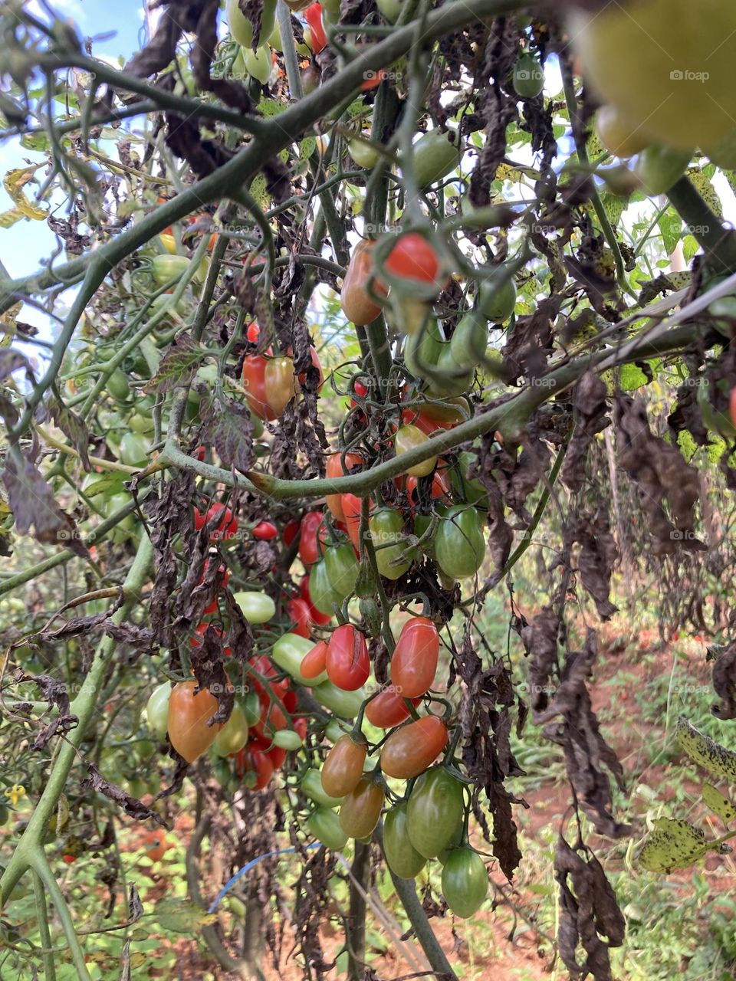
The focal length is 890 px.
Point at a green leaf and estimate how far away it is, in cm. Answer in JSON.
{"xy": [672, 846], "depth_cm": 45.7}
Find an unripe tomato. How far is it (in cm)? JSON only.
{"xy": [415, 657], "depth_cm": 47.4}
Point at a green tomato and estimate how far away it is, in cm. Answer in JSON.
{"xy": [434, 812], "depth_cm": 46.5}
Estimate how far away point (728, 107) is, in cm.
31.2
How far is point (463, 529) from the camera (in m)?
0.455
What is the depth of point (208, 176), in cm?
31.4
